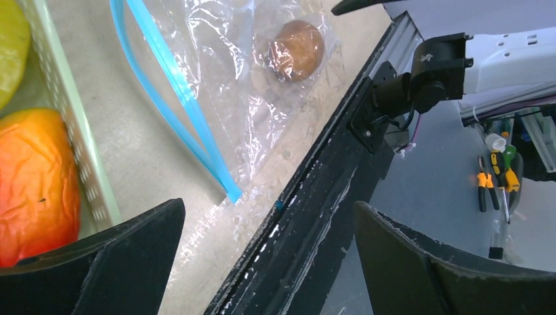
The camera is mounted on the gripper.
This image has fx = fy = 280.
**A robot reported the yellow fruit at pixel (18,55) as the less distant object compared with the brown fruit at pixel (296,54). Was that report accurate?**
yes

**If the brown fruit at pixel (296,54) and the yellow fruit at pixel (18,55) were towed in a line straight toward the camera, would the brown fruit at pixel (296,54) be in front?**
no

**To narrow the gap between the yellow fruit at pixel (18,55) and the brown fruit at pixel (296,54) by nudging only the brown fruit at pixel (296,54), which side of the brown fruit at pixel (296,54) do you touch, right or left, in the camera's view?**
right

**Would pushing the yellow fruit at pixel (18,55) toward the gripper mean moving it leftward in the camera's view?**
no

